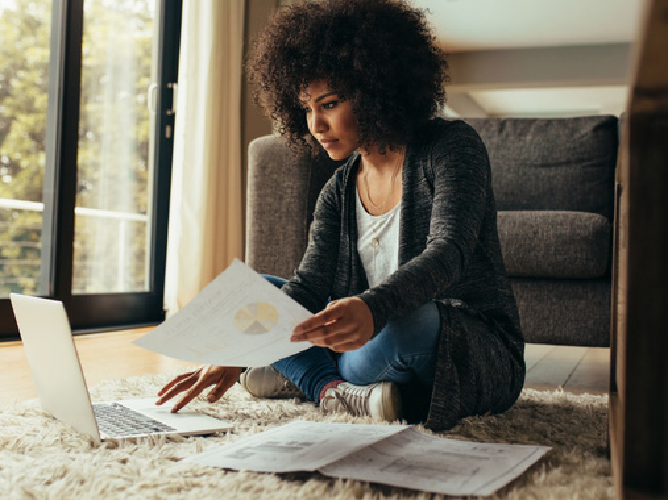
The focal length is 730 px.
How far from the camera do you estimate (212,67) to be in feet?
11.2

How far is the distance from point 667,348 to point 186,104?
303cm

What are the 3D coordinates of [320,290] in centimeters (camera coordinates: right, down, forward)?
(-2, 7, 135)

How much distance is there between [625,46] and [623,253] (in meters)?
6.15

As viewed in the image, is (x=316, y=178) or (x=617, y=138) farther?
(x=617, y=138)

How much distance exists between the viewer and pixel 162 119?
3503mm

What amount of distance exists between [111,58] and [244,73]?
0.70 metres

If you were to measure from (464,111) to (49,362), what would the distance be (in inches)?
296

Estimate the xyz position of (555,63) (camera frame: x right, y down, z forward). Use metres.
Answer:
(1.94, -1.64, 6.47)

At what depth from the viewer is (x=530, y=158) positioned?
252 centimetres

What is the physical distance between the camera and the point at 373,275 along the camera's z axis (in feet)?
4.31

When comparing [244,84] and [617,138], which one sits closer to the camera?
[617,138]

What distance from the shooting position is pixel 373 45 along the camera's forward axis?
1.24 m

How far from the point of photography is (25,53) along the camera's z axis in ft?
15.2

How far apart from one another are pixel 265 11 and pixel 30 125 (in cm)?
218

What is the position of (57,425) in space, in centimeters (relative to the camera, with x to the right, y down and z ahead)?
(-40, 25, 105)

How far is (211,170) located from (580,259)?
1.93 meters

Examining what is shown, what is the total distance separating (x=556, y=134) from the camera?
2.55m

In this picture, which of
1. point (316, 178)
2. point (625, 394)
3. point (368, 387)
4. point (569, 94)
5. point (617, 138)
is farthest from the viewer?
point (569, 94)

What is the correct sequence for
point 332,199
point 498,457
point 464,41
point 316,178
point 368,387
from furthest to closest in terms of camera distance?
point 464,41, point 316,178, point 332,199, point 368,387, point 498,457

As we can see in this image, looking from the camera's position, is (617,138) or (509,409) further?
(617,138)

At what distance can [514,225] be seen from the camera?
2.11m

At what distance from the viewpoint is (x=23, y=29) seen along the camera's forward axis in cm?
449
